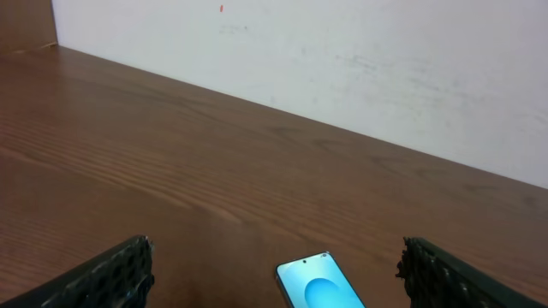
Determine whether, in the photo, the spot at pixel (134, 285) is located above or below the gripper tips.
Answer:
Below
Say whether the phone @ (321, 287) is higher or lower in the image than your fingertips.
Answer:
Lower
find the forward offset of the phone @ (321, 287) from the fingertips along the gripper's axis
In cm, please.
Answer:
11.1 centimeters
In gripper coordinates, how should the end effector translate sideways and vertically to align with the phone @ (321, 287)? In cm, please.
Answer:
Right 4.4 centimeters, down 15.9 centimeters
